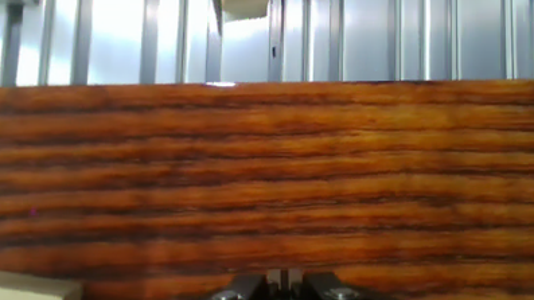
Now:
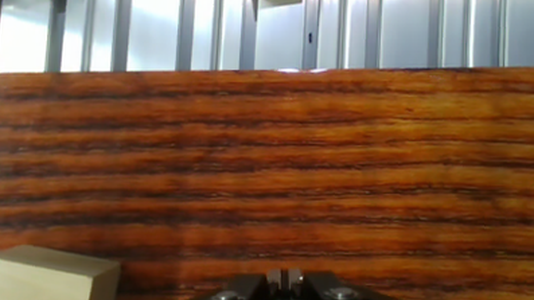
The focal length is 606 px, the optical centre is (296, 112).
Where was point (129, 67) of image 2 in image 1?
[90, 81]
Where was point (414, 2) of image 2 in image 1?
[374, 19]
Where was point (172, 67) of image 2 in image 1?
[136, 81]
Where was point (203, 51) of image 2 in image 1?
[168, 65]
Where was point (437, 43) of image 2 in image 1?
[396, 59]
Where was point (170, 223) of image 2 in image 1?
[135, 241]
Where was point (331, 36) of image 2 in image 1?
[295, 51]
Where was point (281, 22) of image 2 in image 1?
[246, 36]
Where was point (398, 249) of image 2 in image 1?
[365, 258]
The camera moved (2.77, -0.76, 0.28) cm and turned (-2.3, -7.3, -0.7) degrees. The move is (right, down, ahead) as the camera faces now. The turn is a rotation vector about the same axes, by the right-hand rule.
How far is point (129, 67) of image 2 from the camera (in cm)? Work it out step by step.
Same point in image 1: (90, 81)
Lens distortion: small
Without the rotation = (90, 81) rotated by (2.3, 7.3, 0.7) degrees = (173, 56)
Shift in x = 173 - 129 = 44 px
Pixels from centre = 173 - 296 = -123 px
Depth = (focal length * move right - pixels from centre * move ahead) / shift = (606 * 2.77 - (-123) * 0.28) / 44 = (1678.62 - (-34.44)) / 44 = 1713.06 / 44 = 38.9 cm
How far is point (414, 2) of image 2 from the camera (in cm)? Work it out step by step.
Same point in image 1: (374, 19)
Lens distortion: small
Without the rotation = (374, 19) rotated by (2.3, 7.3, 0.7) degrees = (456, -7)
Shift in x = 456 - 414 = 42 px
Pixels from centre = 456 - 296 = 160 px
Depth = (focal length * move right - pixels from centre * move ahead) / shift = (606 * 2.77 - 160 * 0.28) / 42 = (1678.62 - 44.8) / 42 = 1633.82 / 42 = 38.9 cm
